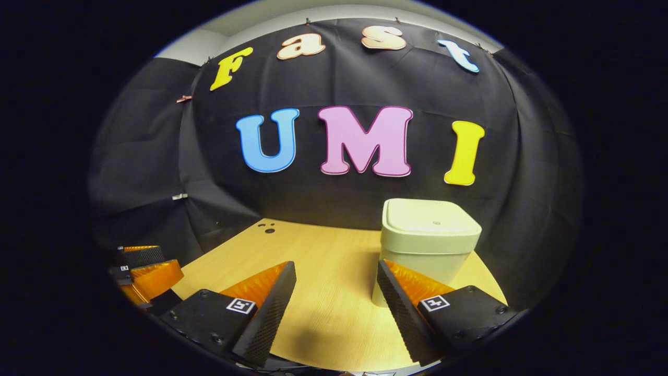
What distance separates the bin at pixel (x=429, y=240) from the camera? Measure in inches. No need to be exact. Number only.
9

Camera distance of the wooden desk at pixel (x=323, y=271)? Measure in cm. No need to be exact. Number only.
53

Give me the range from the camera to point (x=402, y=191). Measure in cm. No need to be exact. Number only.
64

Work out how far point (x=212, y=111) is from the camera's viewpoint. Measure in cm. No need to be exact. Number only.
57

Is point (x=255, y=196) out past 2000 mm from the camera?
no

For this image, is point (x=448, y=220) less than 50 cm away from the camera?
yes

